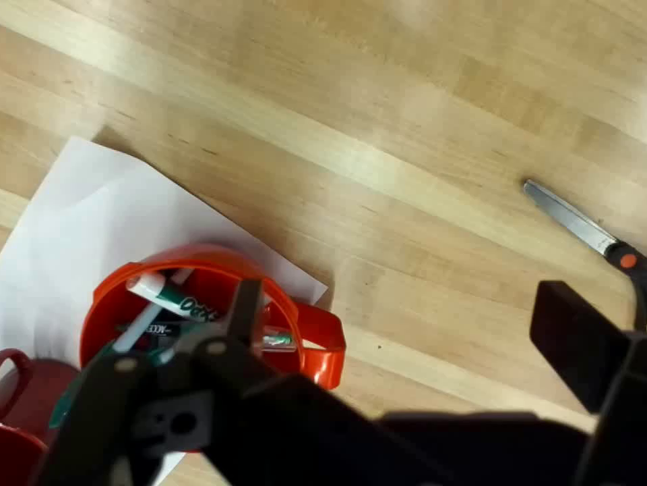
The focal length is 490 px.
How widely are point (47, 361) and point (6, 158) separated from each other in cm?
15.6

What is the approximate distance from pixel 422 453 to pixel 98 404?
60 millimetres

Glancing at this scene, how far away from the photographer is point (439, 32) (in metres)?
0.32

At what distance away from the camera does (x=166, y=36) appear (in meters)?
0.31

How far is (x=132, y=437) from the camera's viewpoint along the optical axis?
0.298 feet

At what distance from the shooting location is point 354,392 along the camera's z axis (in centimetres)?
41.0

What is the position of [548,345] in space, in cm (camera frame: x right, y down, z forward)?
(6.8, 3.1, 15.2)

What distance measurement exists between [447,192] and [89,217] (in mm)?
252

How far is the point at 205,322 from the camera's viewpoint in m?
0.32

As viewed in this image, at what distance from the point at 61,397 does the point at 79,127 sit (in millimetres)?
189

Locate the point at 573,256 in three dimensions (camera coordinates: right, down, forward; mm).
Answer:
(186, 10, 375)

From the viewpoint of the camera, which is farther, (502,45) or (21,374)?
(21,374)

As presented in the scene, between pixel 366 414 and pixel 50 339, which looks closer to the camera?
pixel 50 339

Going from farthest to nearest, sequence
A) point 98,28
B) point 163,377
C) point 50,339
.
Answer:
point 50,339
point 98,28
point 163,377

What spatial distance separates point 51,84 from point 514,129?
0.31 meters

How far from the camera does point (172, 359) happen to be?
11.7 centimetres

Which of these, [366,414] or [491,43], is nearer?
[491,43]

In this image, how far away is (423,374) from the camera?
0.41m

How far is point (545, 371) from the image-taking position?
16.15 inches

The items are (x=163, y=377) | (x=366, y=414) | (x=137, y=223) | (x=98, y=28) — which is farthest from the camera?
(x=366, y=414)

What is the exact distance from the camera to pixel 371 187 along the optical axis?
13.70 inches

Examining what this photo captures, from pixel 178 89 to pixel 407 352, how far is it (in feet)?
0.85

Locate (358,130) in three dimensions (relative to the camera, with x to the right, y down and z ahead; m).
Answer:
(0.023, -0.076, 0.334)
